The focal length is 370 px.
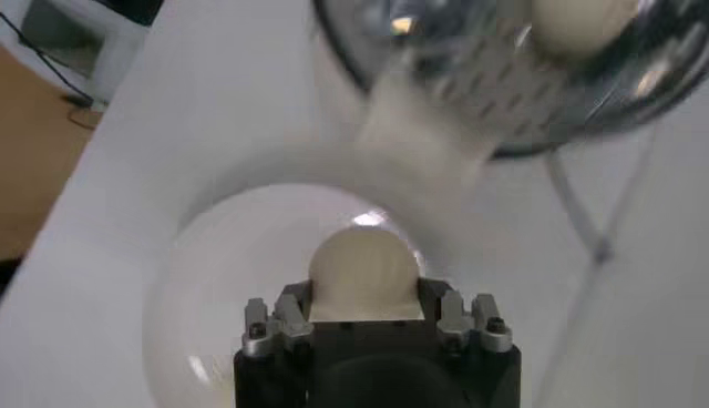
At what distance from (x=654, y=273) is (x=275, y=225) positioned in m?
0.446

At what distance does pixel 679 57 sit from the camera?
254 millimetres

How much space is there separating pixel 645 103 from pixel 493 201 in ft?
0.679

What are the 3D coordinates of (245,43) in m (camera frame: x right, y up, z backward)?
(-0.121, 0.181, -0.394)

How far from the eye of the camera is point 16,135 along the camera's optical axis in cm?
101.5

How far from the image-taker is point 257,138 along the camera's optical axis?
15.71 inches

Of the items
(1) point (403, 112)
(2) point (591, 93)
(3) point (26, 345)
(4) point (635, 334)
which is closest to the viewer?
(1) point (403, 112)

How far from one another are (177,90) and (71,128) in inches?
35.32

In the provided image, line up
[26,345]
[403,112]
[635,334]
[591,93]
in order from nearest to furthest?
[403,112]
[591,93]
[26,345]
[635,334]

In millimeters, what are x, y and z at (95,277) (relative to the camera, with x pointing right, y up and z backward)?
(-273, -70, -377)

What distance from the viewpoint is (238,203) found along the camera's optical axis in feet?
1.222

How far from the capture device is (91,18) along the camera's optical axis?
83.2 cm

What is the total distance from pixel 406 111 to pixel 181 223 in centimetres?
28.5

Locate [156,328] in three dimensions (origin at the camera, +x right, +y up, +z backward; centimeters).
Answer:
(-20.5, -12.1, -37.1)

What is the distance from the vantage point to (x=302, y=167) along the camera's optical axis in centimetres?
40.7

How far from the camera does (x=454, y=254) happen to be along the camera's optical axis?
0.438 m

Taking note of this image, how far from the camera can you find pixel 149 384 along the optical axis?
0.369 meters

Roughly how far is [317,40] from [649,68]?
0.307 metres

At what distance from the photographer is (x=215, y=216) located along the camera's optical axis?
0.370 m

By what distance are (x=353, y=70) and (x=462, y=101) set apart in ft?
0.297

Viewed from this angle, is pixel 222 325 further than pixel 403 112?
Yes

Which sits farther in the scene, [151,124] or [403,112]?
[151,124]

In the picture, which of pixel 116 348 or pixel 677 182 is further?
pixel 677 182
